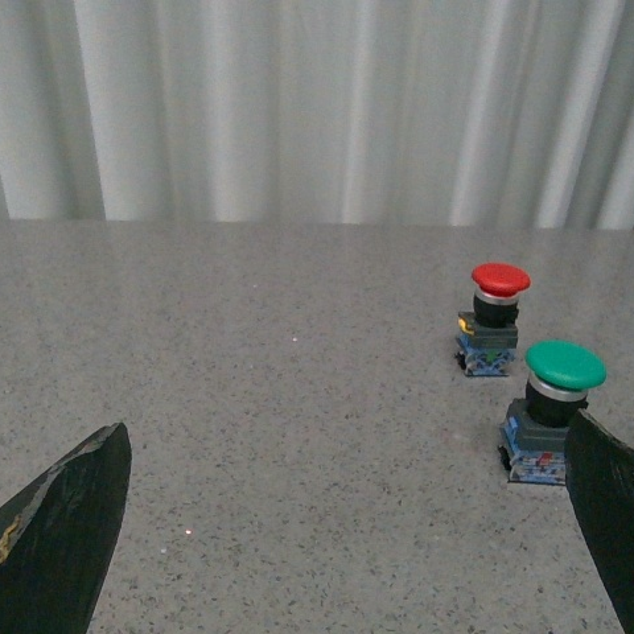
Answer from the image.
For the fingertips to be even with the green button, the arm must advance 14.3 cm.
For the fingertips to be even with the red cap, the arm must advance 24.5 cm.
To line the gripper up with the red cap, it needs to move 13.1 cm to the right.
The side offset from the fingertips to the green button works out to 13.0 cm to the right.
